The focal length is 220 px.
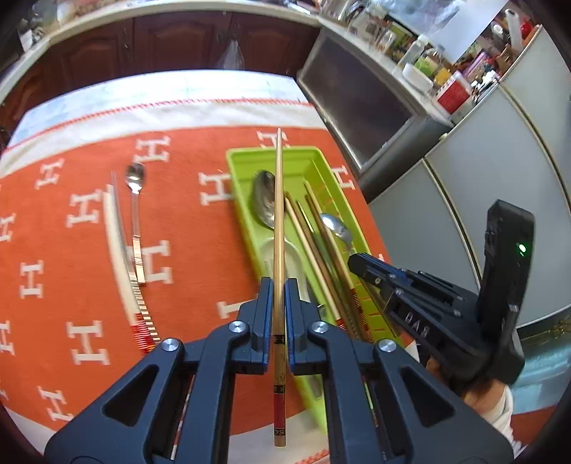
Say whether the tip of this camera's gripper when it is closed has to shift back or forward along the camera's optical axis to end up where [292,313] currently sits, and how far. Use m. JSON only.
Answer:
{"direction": "back", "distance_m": 0.038}

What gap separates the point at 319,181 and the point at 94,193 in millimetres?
290

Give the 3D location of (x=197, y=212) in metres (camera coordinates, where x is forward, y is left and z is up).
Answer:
(0.234, 0.091, 0.014)

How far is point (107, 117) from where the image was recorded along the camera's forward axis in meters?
0.245

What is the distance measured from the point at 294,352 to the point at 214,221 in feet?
0.621

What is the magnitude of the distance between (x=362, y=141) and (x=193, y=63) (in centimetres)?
76.4

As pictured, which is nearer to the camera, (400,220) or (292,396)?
(292,396)

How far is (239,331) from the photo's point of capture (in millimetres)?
77

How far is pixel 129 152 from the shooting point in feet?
0.773

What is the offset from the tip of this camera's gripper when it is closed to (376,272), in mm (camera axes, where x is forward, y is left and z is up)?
(50, -87, -7)

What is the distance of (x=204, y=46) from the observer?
63.2cm

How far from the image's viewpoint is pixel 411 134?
1.763 feet

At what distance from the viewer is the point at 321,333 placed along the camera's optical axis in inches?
3.04

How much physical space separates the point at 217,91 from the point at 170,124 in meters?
0.125

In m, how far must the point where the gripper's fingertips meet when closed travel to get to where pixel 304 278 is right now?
0.116

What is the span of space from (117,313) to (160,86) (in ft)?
1.258

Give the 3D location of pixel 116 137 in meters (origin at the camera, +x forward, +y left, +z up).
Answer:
(0.238, 0.238, 0.129)

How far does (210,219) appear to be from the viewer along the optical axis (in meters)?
0.236

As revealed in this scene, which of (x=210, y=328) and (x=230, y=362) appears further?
(x=210, y=328)

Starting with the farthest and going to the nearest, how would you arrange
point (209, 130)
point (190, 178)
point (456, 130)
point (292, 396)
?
point (456, 130) > point (209, 130) > point (190, 178) > point (292, 396)

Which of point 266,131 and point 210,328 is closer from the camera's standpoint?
point 210,328

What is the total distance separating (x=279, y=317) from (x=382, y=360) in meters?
0.063

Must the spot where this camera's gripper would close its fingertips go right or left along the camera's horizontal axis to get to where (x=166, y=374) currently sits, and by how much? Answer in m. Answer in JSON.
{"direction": "left", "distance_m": 0.036}

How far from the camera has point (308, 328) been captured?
81 millimetres

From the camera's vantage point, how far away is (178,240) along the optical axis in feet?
0.702

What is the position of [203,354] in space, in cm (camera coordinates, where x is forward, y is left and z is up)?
(6.3, 2.6, -4.4)

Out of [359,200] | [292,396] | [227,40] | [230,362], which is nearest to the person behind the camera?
[230,362]
